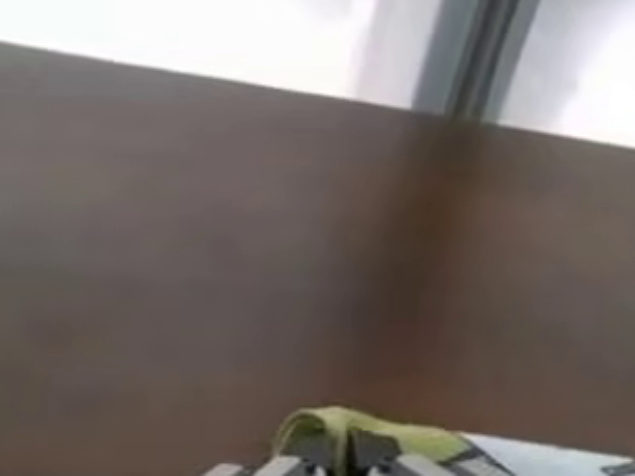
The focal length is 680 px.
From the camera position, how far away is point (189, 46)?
676 millimetres

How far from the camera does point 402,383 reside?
0.954 feet

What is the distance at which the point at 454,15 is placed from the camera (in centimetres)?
68.0

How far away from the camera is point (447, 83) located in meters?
0.710

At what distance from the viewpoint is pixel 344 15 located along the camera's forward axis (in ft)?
2.217

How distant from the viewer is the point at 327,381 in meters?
0.284
